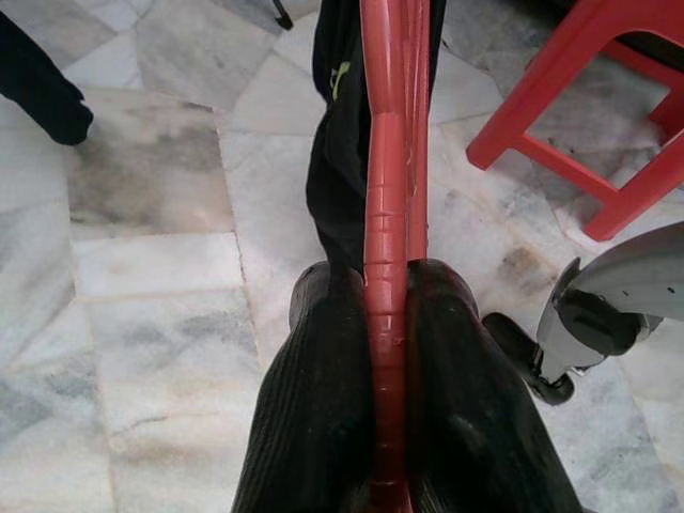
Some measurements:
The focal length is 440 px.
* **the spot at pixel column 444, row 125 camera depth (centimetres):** 94.6
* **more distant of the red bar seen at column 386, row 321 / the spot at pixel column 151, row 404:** spot at pixel column 151, row 404
